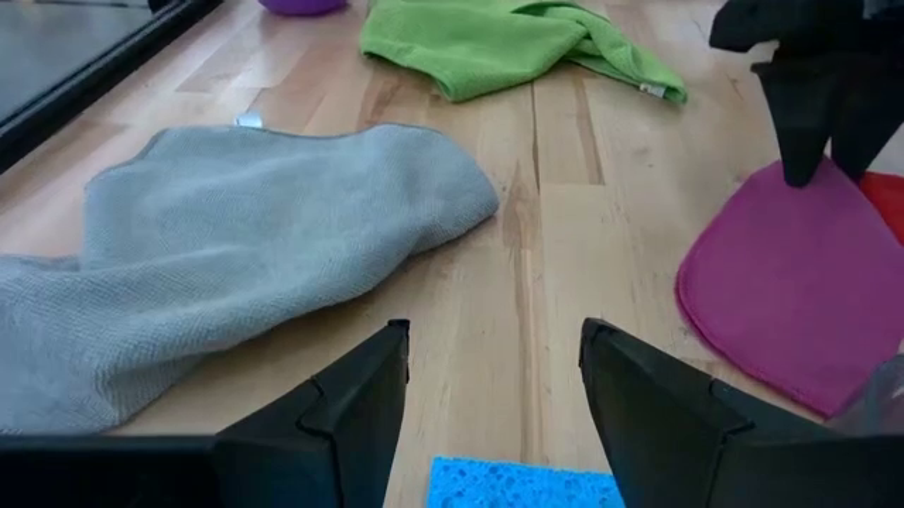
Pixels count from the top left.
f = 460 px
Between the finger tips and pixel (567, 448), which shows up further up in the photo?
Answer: the finger tips
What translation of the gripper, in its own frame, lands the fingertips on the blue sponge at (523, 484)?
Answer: 1.4 centimeters to the right, 7.7 centimeters down, 2.9 centimeters forward
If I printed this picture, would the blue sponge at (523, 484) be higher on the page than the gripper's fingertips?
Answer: no
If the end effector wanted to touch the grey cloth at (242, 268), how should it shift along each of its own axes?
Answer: 11.6 centimeters to the left, 2.6 centimeters down, 11.3 centimeters forward
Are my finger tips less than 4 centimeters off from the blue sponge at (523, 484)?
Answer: no
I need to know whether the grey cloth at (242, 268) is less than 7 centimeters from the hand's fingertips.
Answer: no
